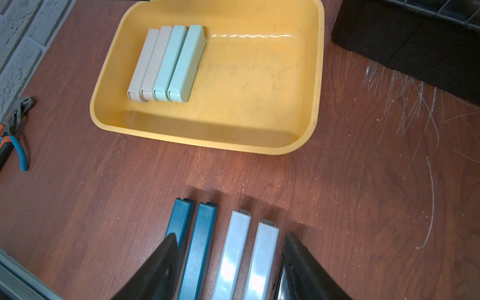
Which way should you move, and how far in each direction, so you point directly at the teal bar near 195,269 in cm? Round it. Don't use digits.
left by five centimetres, down by fifteen centimetres

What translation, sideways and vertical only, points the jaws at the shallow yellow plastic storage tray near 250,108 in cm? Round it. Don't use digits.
right by three centimetres, up by one centimetre

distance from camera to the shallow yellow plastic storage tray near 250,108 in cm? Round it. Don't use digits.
thirty centimetres

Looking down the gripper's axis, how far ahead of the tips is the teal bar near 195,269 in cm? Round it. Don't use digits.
seven centimetres

